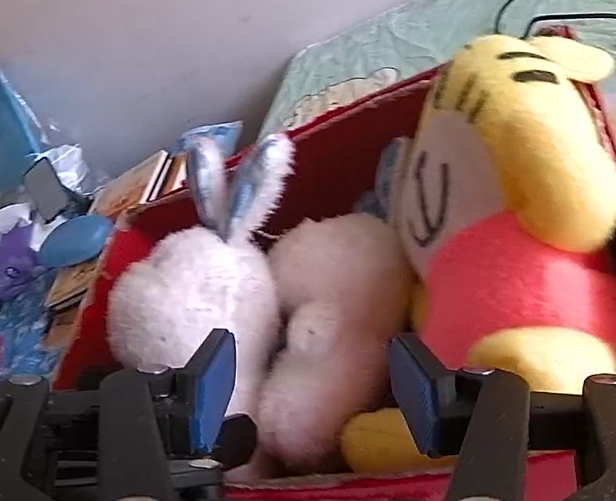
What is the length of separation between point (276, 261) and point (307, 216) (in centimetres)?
9.1

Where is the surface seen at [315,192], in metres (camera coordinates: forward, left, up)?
(0.329, -0.004, 0.033)

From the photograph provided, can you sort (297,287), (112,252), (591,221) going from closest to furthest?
(591,221), (297,287), (112,252)

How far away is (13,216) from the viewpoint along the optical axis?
2.751 ft

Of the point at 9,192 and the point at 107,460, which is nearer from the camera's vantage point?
the point at 107,460

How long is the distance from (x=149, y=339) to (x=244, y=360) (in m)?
0.039

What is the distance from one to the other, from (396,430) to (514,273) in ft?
0.237

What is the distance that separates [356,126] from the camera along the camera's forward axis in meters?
0.294

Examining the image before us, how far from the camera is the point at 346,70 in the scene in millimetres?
620

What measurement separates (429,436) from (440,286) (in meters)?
0.109

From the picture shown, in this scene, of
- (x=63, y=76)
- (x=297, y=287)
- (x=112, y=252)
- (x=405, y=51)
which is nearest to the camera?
(x=297, y=287)

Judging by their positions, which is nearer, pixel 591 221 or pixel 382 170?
pixel 591 221

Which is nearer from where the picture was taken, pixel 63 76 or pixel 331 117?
pixel 331 117

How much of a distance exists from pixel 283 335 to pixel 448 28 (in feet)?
1.426

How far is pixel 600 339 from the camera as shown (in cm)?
14.3

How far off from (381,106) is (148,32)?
57.9 cm

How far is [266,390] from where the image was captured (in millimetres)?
228

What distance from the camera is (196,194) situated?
266 mm

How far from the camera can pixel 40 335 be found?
0.678 m

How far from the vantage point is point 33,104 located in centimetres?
88.4

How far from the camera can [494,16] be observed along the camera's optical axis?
1.695 ft

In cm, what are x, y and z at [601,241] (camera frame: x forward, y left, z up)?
(15.9, -8.7, 0.1)

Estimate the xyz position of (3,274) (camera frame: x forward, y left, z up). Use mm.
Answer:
(844, 486, -46)
